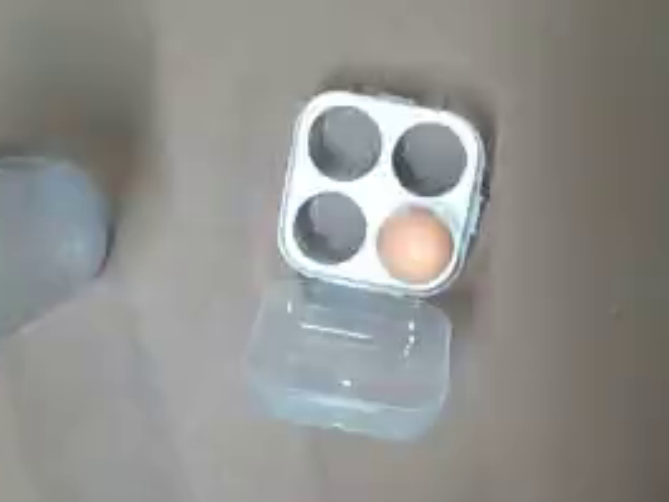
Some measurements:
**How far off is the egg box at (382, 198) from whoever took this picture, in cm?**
55.3 cm.

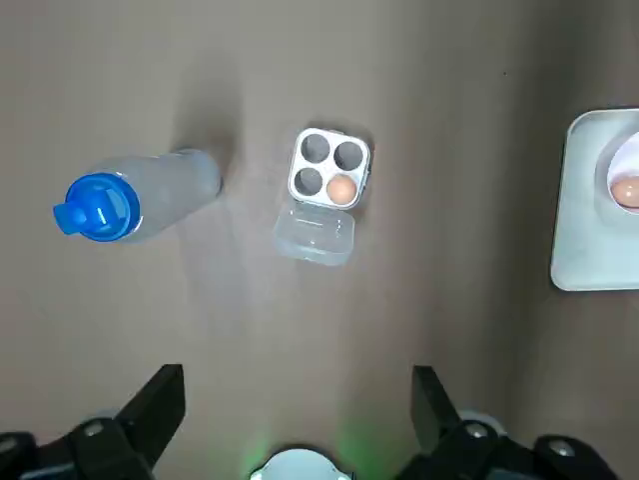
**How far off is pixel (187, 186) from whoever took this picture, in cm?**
46.5 cm.

